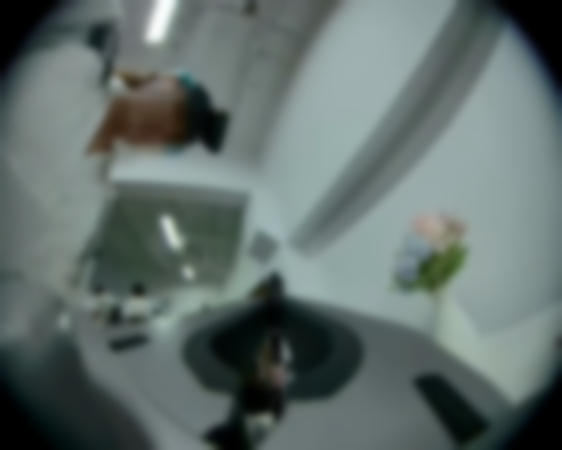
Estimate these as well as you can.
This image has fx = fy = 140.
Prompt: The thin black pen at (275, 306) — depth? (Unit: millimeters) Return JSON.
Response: {"value_mm": 100}

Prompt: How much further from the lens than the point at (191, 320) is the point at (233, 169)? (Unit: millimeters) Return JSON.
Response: {"value_mm": 1412}

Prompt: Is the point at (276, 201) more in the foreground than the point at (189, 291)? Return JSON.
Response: {"value": true}

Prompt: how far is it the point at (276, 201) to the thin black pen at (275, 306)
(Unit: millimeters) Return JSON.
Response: {"value_mm": 1055}

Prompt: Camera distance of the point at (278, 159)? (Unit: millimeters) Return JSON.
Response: {"value_mm": 1153}

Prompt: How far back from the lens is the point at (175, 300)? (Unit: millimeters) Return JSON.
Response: {"value_mm": 4125}

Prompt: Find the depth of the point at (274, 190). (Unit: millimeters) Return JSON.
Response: {"value_mm": 1181}

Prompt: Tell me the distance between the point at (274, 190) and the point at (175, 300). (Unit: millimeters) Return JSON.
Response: {"value_mm": 5966}

